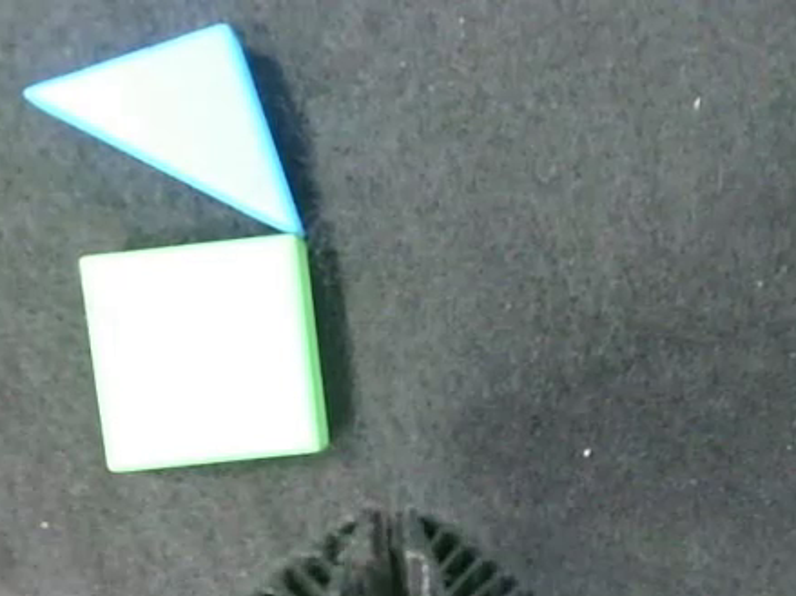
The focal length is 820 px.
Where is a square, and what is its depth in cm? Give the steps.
Position in the image: (203, 345)
Edges: (94, 365), (315, 342)
Apparent span = sqrt((315 - 94)**2 + (365 - 342)**2) = 222 px
True span ~ 3.6 cm
Depth = focal length * true span / apparent span = 820 * 3.6 / 222 = 13.3 cm
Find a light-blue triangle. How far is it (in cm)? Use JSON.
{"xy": [174, 104], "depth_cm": 12.8}
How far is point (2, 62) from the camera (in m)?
0.138
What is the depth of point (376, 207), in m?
0.137
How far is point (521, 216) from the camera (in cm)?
13.6
